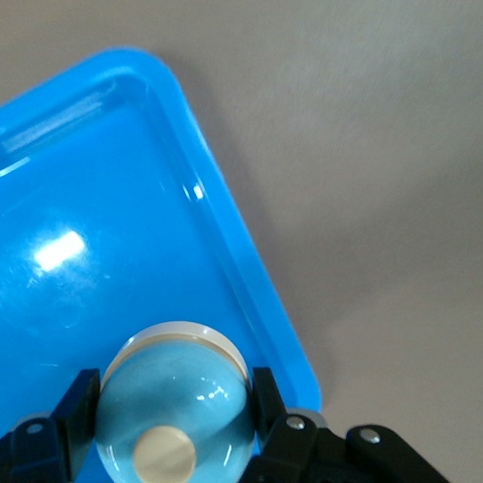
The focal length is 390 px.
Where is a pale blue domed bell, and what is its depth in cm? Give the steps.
Position in the image: (175, 398)
Edges: (99, 401), (250, 401)
Apparent size = 250 - 99 = 151 px
Physical size: about 5.4 cm
Depth = focal length * physical size / apparent size = 390 * 5.4 / 151 = 13.9 cm
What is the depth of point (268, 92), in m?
0.246
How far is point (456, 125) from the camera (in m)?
0.241
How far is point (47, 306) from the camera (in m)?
0.271
